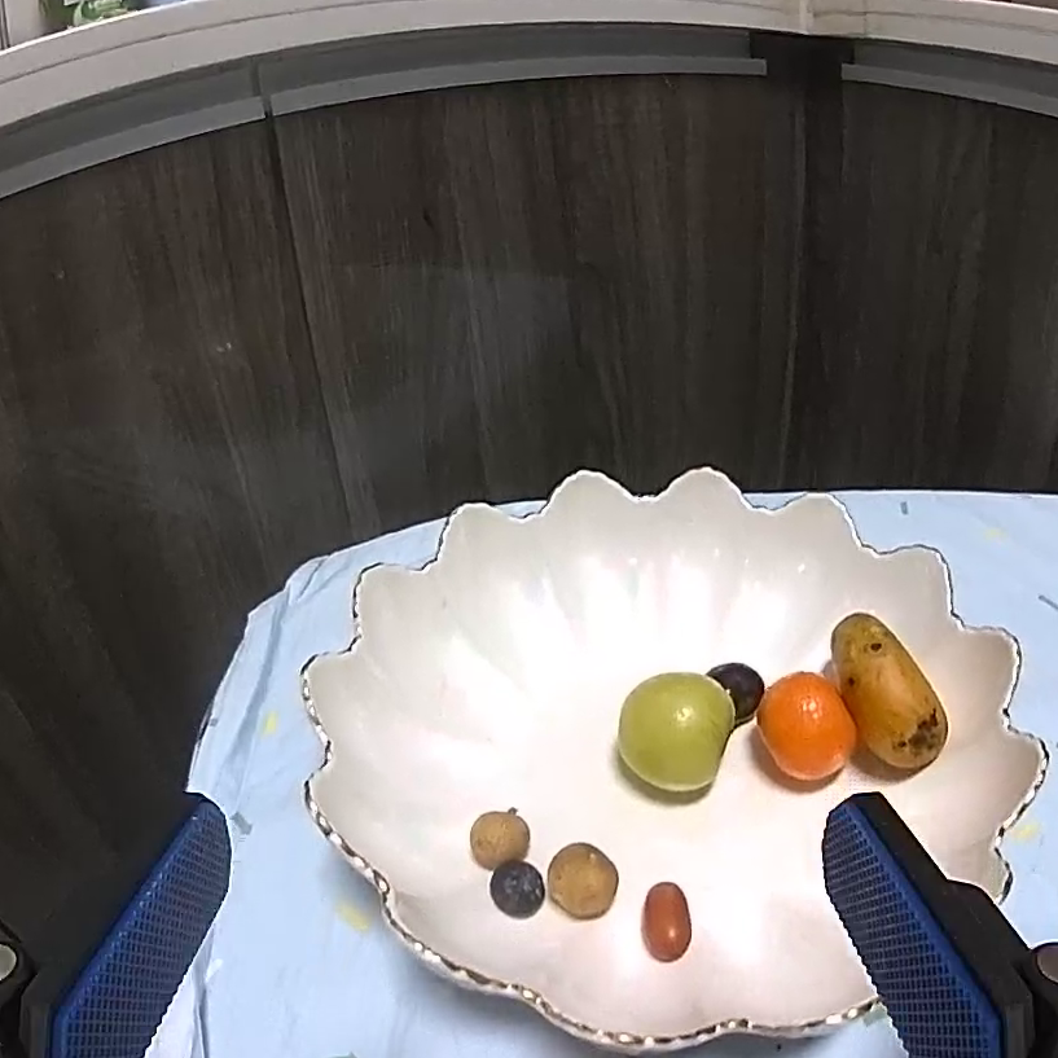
Answer right or left: where is the white scalloped bowl at (x=487, y=668) relative to the green round fruit at (x=675, y=720) in the photo?
=> left
Is the green round fruit at (x=675, y=720) too wide to grasp if the fingers open to 0.1 m?
=> no
